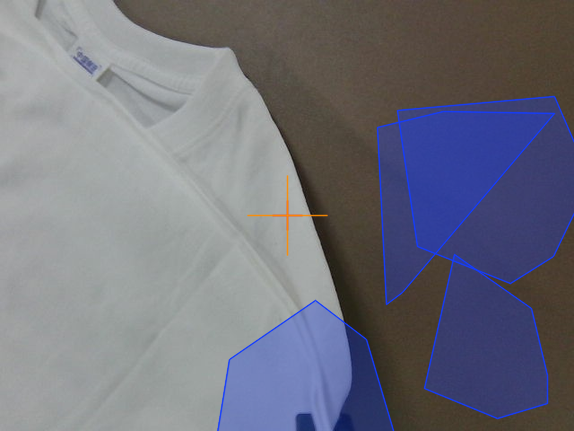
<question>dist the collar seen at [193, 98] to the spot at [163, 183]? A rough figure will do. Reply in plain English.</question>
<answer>Around 2 inches.</answer>
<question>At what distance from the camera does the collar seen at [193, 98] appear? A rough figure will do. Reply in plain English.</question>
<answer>That's 9 inches.</answer>
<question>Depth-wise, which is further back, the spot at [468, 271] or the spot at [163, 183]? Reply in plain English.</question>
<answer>Probably the spot at [163, 183].</answer>
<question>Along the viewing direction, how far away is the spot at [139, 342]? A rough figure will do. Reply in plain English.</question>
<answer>It's 9 inches away.</answer>
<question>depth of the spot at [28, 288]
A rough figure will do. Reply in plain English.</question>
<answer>10 inches from the camera.</answer>
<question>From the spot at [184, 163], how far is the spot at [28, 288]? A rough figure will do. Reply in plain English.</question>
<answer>My estimate is 5 inches.</answer>
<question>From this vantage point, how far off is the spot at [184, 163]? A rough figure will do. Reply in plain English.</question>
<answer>The depth is 9 inches.</answer>
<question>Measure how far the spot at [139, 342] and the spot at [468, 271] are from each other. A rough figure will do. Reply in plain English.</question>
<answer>I get 7 inches.</answer>
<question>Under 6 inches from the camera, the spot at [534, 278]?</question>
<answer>No</answer>
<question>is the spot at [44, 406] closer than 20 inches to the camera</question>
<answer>Yes</answer>
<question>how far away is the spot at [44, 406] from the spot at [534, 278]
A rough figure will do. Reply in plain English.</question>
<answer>11 inches</answer>
